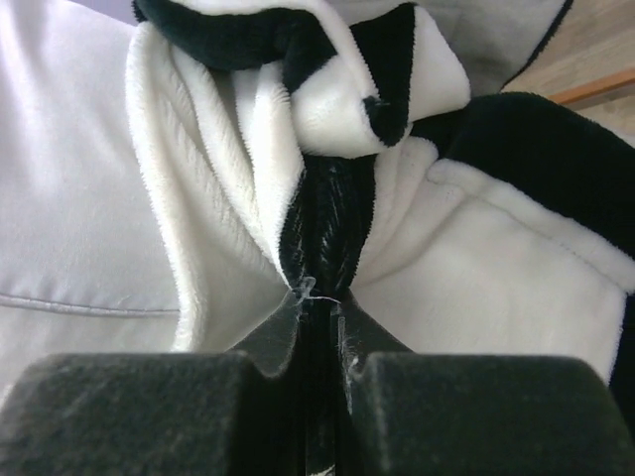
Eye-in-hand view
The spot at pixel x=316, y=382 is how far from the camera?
10.4 centimeters
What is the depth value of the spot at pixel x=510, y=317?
19.3 centimeters
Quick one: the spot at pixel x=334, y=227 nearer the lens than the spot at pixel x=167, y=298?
Yes
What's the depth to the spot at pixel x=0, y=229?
17.5 centimeters
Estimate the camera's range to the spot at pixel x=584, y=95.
34.8 centimeters
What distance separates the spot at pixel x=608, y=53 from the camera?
34.1 centimeters
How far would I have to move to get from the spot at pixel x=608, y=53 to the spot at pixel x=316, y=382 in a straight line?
40.4 centimeters
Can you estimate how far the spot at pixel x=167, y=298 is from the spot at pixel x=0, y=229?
8.1 centimeters
